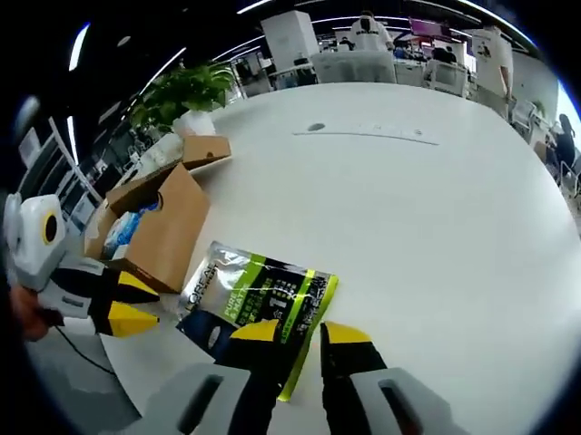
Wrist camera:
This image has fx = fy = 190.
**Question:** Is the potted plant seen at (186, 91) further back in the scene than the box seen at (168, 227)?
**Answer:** Yes.

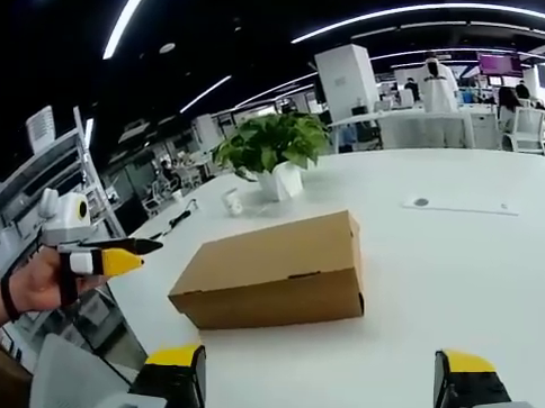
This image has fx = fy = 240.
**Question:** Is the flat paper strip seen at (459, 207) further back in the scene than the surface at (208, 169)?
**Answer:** No.

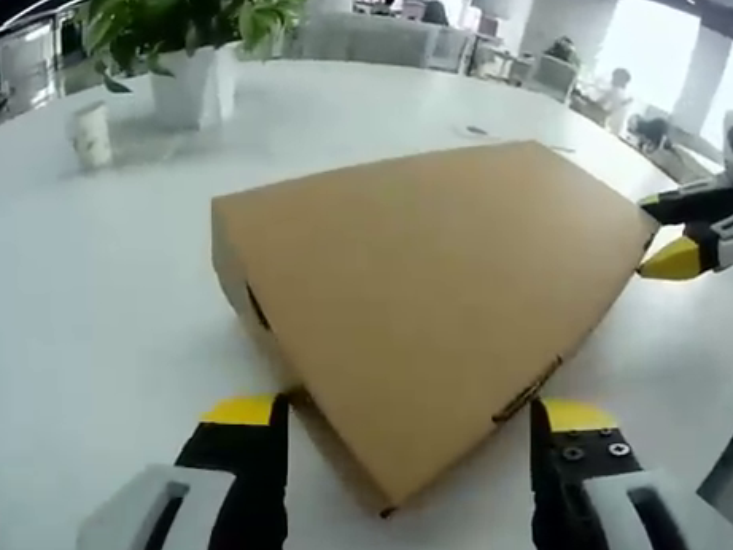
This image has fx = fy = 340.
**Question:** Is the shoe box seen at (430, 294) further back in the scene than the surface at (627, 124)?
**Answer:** No.

